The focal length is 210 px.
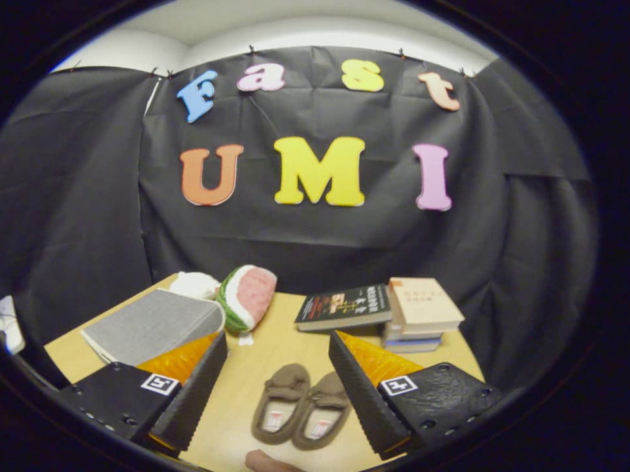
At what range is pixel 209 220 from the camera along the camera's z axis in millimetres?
872

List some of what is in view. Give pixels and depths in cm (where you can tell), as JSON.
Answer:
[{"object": "dark book", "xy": [345, 306], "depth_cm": 54.1}, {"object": "watermelon-slice plush", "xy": [249, 296], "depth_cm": 52.4}, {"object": "grey storage box", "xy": [155, 326]}, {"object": "wooden table", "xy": [281, 328], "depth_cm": 54.7}]

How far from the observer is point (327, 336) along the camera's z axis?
1.678ft

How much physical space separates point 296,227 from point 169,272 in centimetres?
78.8

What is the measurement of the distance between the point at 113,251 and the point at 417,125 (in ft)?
5.177

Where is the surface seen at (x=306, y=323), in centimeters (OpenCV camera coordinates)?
(-1.8, 26.8, 52.1)

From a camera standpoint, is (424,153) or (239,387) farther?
(424,153)

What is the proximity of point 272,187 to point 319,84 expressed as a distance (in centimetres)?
59.7

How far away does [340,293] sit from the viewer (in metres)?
0.627

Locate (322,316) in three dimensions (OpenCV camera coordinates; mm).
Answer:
(25, 244, 521)

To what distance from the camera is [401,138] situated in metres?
0.719

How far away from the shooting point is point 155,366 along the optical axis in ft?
0.215

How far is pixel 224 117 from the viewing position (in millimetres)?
775

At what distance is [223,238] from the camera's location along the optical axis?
88.1 centimetres

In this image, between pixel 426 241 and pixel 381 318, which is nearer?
pixel 381 318

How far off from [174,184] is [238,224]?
444 millimetres

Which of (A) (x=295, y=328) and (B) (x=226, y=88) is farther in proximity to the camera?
(B) (x=226, y=88)

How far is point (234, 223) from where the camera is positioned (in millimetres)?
862
